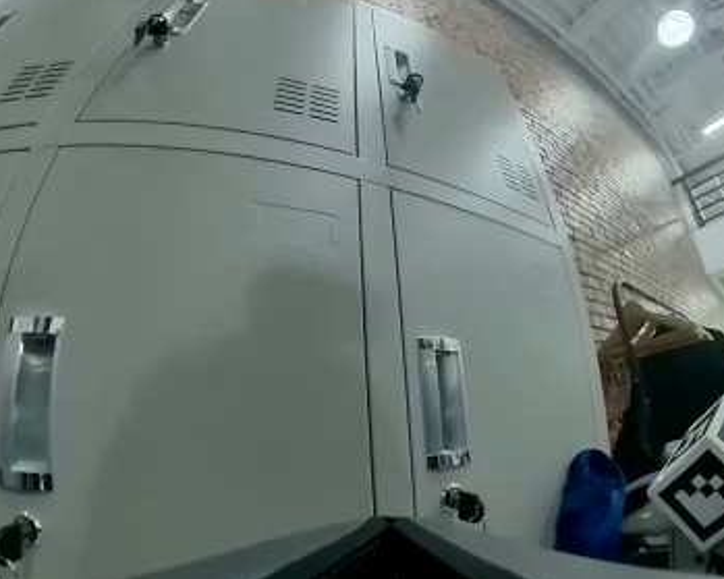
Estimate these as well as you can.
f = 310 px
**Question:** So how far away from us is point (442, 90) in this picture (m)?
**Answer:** From the viewpoint of this photo, point (442, 90) is 0.450 m away.

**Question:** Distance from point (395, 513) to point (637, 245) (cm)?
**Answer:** The 3D distance between point (637, 245) and point (395, 513) comes to 312.3 cm.

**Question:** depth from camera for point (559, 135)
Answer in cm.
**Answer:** In this image, the depth of point (559, 135) is roughly 226.7 cm.

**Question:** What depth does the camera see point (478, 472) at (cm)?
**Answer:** Relative to the camera, point (478, 472) sits at a depth of 21.3 cm.

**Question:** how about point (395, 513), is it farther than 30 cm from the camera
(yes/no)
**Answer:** No

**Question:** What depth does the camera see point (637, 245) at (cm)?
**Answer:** The z-distance from the camera to point (637, 245) is 218.1 cm.

